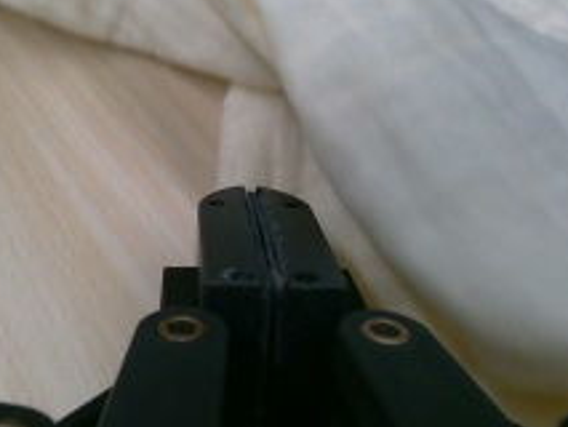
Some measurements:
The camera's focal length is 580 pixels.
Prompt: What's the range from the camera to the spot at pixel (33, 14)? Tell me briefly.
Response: Approximately 5.2 in.

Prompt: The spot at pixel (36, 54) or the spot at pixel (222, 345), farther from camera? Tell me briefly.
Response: I think the spot at pixel (36, 54).

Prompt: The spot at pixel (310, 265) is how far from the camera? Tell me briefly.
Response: Estimated at 3.0 in.

